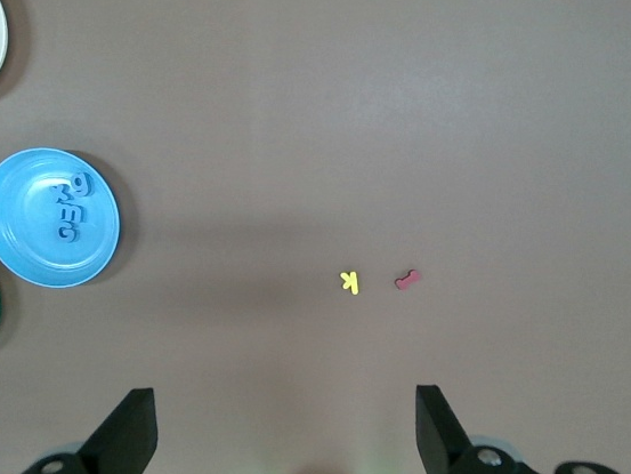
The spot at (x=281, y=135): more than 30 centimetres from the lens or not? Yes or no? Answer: yes
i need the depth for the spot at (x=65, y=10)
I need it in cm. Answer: 58.3 centimetres
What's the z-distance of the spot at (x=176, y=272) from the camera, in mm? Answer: 648 millimetres
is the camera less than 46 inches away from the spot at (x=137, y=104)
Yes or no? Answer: yes
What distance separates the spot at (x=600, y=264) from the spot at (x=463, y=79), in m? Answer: 0.324 metres
